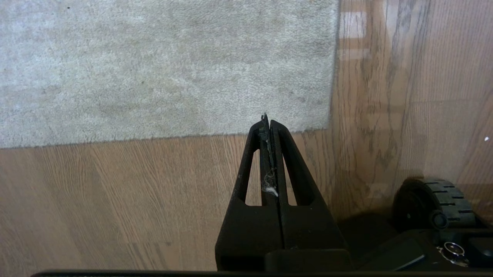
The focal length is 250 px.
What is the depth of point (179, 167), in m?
0.528
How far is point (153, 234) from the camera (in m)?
0.616
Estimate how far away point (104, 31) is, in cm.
41.1
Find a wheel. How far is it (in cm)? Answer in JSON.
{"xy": [432, 206], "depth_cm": 42.9}
